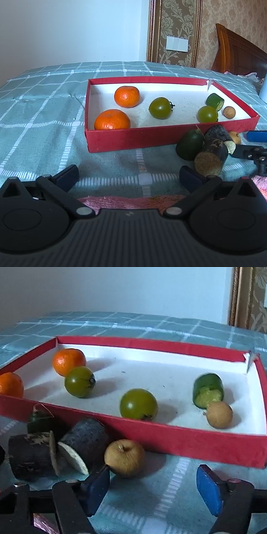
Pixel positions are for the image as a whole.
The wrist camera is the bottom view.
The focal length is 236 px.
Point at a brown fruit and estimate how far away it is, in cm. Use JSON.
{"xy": [124, 457], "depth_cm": 15.9}
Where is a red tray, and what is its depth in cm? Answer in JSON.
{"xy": [186, 438], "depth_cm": 17.2}
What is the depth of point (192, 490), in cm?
16.2
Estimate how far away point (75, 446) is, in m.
0.154
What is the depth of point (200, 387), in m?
0.230
